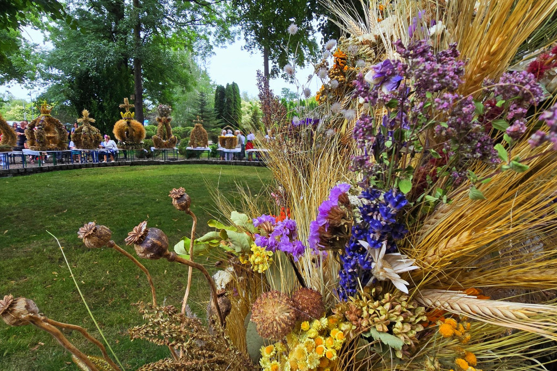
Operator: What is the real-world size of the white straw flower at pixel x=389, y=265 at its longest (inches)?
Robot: 2.5 in.
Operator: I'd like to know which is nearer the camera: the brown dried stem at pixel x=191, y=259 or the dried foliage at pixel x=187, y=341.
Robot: The dried foliage.
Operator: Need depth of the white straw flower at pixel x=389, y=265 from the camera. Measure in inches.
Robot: 14.5 in.
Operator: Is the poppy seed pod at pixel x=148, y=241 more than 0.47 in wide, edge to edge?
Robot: Yes.
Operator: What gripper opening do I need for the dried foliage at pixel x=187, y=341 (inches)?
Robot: 2.2 in.
